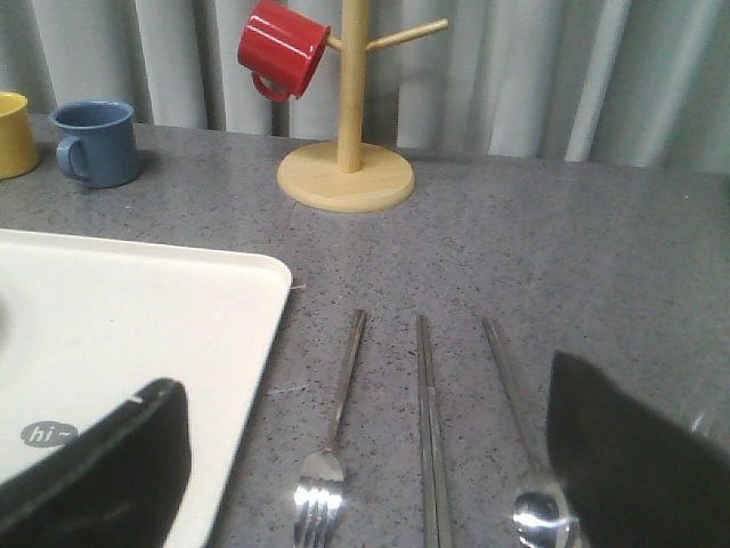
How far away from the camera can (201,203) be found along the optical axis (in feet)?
1.810

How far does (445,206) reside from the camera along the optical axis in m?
0.576

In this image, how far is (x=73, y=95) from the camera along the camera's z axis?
0.703 m

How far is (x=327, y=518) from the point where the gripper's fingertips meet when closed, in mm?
206

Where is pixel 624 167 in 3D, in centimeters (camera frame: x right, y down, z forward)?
(31.3, -11.1, 67.3)

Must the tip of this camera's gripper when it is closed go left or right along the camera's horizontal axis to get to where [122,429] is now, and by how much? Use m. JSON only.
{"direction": "left", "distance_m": 0.041}

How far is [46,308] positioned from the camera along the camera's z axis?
414mm

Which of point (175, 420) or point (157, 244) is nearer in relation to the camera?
point (175, 420)

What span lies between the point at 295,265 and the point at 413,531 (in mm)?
243

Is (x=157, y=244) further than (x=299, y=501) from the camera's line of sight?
Yes

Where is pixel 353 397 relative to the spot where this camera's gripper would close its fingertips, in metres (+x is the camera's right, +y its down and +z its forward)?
(-0.008, 0.057, 0.247)

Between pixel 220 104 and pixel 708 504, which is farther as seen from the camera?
pixel 220 104

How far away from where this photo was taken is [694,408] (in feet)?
1.218

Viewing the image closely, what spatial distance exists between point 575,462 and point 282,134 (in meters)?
0.660

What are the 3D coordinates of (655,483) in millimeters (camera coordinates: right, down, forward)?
(41, 31, 80)

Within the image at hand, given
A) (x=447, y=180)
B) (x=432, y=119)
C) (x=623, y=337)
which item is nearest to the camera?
(x=623, y=337)

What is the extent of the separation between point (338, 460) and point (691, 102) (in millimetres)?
583

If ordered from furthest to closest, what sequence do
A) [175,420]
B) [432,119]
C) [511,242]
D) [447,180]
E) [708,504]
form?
[432,119] → [447,180] → [511,242] → [175,420] → [708,504]

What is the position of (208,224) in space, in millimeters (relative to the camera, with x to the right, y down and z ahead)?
(-142, -34, 521)

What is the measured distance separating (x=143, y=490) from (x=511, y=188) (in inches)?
22.39

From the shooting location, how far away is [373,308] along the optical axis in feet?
1.433

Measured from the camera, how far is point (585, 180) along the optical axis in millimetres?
636

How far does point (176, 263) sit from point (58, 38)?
1.256 ft

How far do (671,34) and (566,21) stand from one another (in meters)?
0.114

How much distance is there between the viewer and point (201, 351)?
0.388m

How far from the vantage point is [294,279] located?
18.14 inches

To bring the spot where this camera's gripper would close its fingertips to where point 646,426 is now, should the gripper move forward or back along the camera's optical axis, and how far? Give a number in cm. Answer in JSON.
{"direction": "back", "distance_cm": 2.9}
